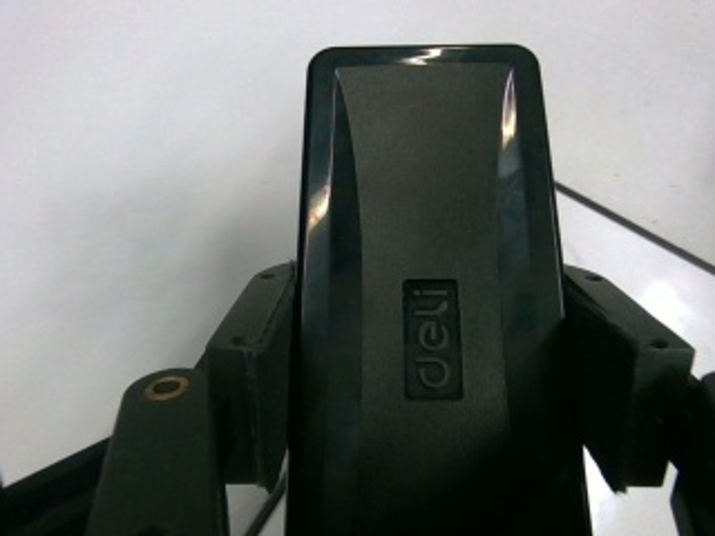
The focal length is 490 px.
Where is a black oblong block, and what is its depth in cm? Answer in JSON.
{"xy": [436, 452], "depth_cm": 7.1}
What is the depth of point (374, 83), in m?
0.088
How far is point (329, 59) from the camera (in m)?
0.090
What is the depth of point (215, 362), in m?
0.065
